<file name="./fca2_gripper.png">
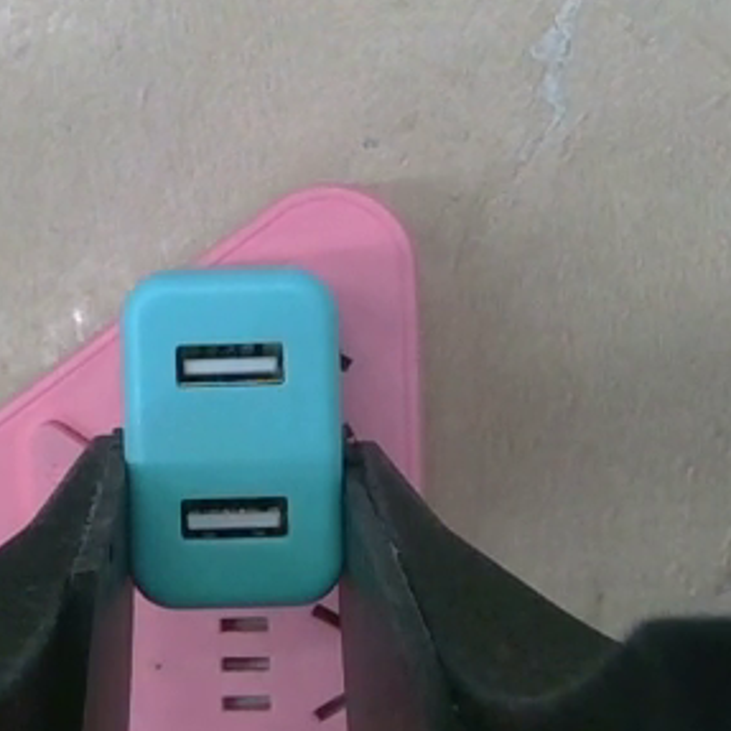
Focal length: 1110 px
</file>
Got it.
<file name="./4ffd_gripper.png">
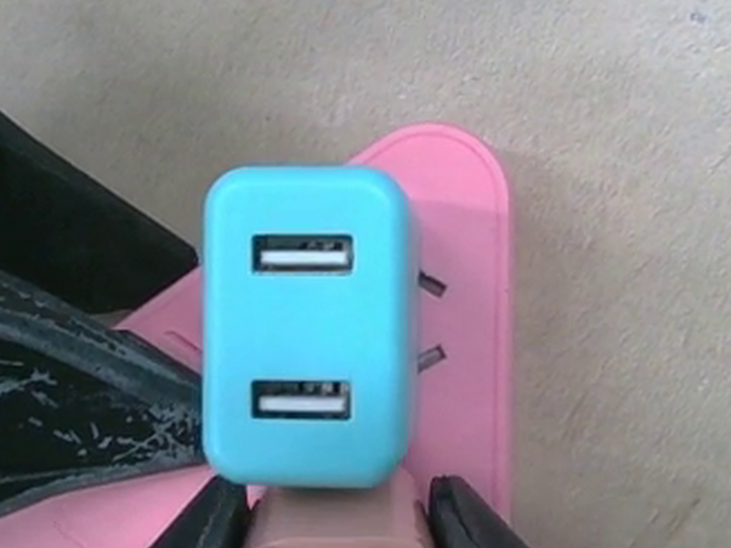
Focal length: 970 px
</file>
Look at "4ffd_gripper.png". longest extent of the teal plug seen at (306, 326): 3.9 cm.
